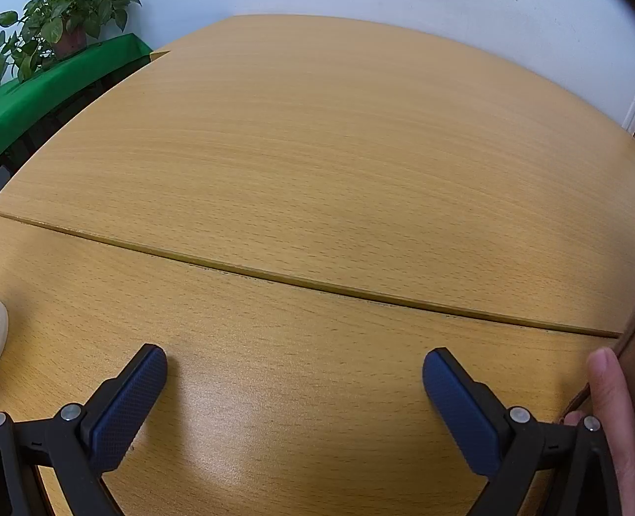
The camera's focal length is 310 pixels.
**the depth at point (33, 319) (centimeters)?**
10 centimetres

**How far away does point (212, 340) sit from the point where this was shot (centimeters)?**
11 centimetres

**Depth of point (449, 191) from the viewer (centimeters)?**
18 centimetres

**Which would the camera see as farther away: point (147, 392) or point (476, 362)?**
point (476, 362)

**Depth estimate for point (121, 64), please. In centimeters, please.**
64 centimetres

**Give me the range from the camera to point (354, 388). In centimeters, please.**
10 centimetres

